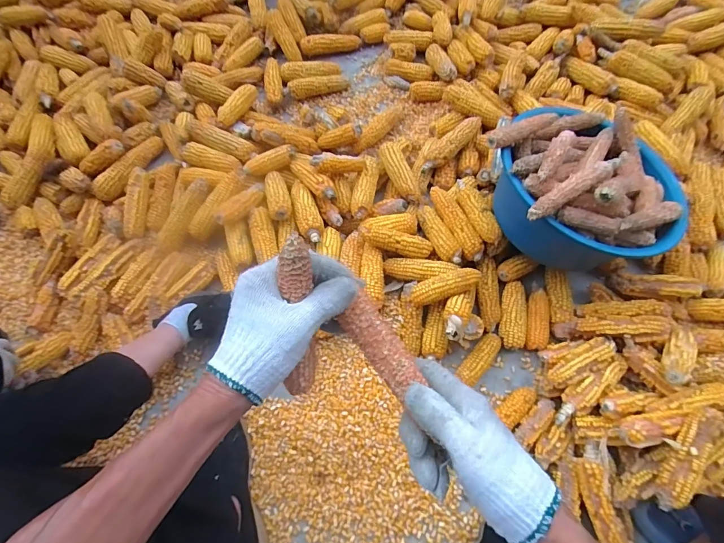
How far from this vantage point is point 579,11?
1025mm

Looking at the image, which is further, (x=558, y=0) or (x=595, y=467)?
(x=558, y=0)

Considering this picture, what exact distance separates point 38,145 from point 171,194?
35.7 centimetres

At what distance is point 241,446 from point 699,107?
123.5cm

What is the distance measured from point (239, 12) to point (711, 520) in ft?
5.099

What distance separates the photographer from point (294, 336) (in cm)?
29.6

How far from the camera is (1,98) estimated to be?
3.389 ft

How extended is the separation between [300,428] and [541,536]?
1.694 feet

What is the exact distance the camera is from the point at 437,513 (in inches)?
26.46

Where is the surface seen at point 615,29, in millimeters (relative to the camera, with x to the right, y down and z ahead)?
(635, -608, 962)

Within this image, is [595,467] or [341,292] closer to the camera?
[341,292]

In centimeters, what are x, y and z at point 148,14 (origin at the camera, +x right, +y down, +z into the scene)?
(-66.9, -80.7, 120.2)

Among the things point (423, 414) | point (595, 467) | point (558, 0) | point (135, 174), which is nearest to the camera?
point (423, 414)

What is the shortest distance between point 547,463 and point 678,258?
1.646 ft

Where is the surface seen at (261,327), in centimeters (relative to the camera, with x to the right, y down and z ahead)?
(-7.8, 4.3, 29.7)

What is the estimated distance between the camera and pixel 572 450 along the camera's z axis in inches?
27.08

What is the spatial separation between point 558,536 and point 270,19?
126.9cm

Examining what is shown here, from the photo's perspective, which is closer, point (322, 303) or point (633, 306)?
point (322, 303)

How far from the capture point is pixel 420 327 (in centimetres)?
75.8

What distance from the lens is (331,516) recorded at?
67.1 cm

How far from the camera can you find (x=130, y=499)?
0.849 feet

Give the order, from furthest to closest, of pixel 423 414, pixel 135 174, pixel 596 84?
pixel 596 84
pixel 135 174
pixel 423 414

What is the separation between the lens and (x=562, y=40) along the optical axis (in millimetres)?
1010
